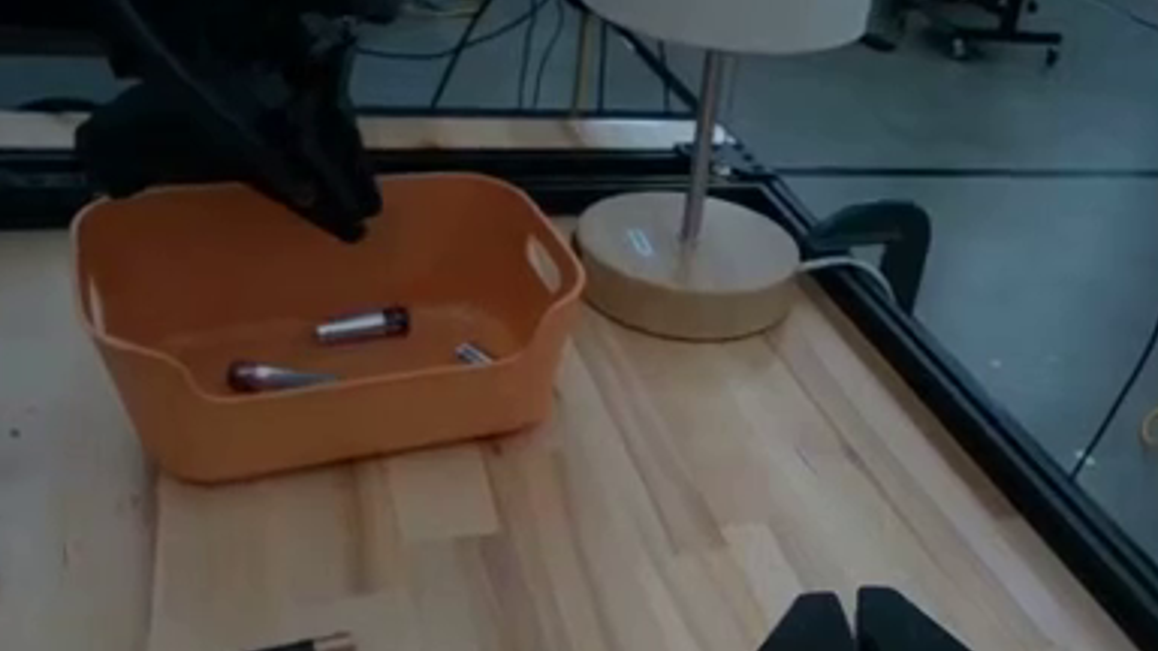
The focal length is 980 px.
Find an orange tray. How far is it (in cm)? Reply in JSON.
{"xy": [215, 278], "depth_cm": 48.5}
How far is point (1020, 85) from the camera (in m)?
4.192
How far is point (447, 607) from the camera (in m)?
0.389
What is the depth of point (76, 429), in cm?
43.5
